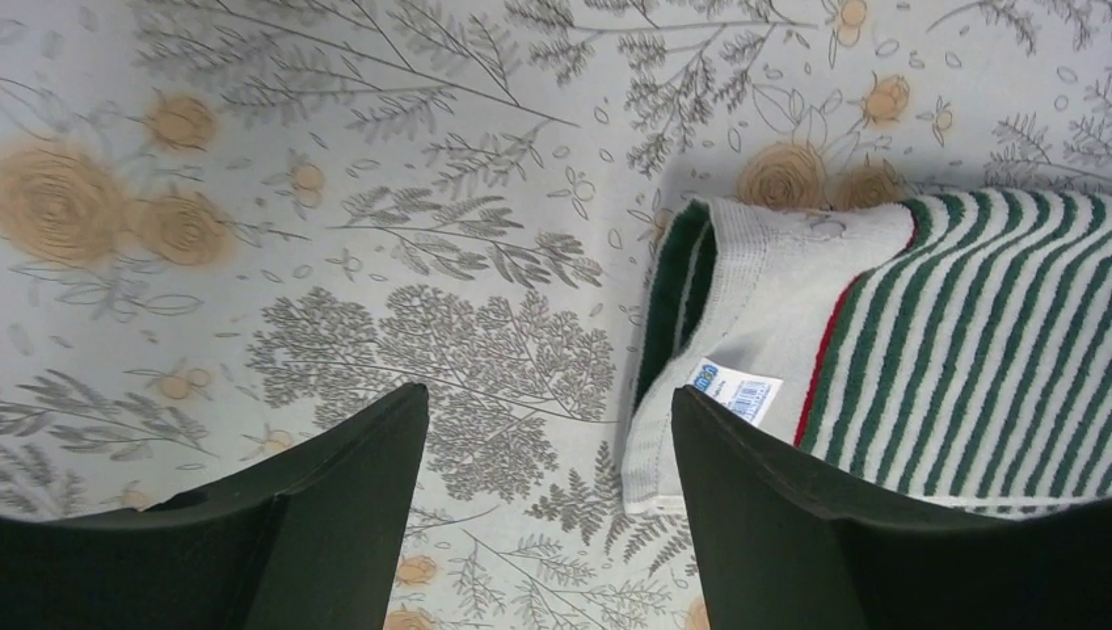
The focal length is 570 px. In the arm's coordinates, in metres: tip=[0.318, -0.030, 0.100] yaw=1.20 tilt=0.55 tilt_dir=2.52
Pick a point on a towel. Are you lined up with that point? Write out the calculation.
Towel: at (921, 307)
Going straight down, the gripper lands at: (518, 290)
Error right in the picture ≈ 0.187 m
Error up in the picture ≈ -0.013 m
Picture right, in the arm's axes = (cos(yaw), sin(yaw)) = (cos(1.20), sin(1.20)) = (0.362, 0.932)
Picture up, in the arm's axes = (-sin(yaw), cos(yaw)) = (-0.932, 0.362)
Move = error right × picture right + error up × picture up = 0.187 × (0.362, 0.932) + (-0.013) × (-0.932, 0.362) = (0.080, 0.170) m
Target = tip + move = (0.318, -0.030) + (0.080, 0.170) = (0.398, 0.140) m
Distance to move = √(0.080² + 0.170²) = 0.188 m
Lined up (within 0.02 m)? 0.188 ≥ 0.02, so no
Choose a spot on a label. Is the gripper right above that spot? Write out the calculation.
Label: at (742, 393)
Going straight down, the gripper lands at: (518, 290)
Error right in the picture ≈ 0.092 m
Error up in the picture ≈ -0.040 m
Picture right, in the arm's axes = (cos(yaw), sin(yaw)) = (cos(1.20), sin(1.20)) = (0.362, 0.932)
Picture up, in the arm's axes = (-sin(yaw), cos(yaw)) = (-0.932, 0.362)
Move = error right × picture right + error up × picture up = 0.092 × (0.362, 0.932) + (-0.040) × (-0.932, 0.362) = (0.071, 0.071) m
Target = tip + move = (0.318, -0.030) + (0.071, 0.071) = (0.389, 0.041) m
Distance to move = √(0.071² + 0.071²) = 0.100 m
Lined up (within 0.02 m)? 0.100 ≥ 0.02, so no
